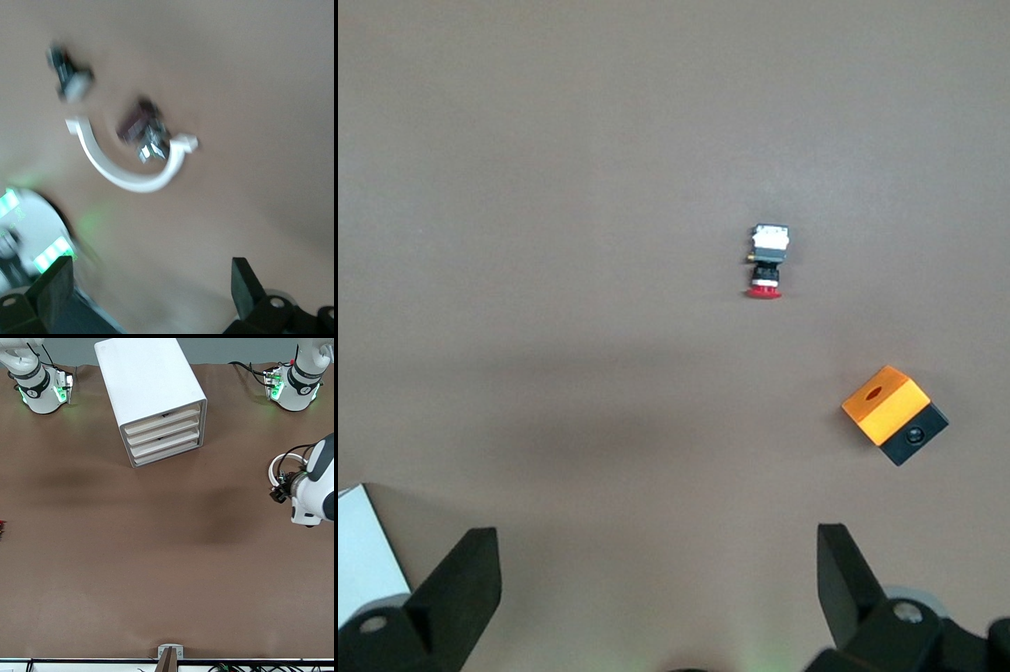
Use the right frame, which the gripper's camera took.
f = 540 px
1. Along the gripper's pointing direction, how far is the fingertip plane from the orange block seen at (x=890, y=412), in centimeters? Roughly is fine.
Still 38 cm.
2. Checking alignment with the orange block seen at (x=890, y=412): does the arm go left or right?
I'm going with right.
